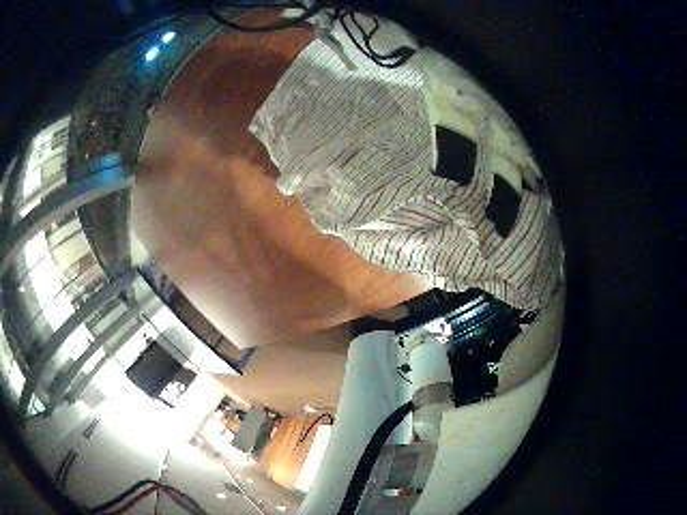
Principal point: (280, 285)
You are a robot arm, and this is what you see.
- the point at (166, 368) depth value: 3.62 metres
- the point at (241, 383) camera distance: 3.64 metres
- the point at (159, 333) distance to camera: 1.17 metres
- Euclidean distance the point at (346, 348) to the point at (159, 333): 1.75 metres
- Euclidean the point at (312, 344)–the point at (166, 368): 4.43 metres
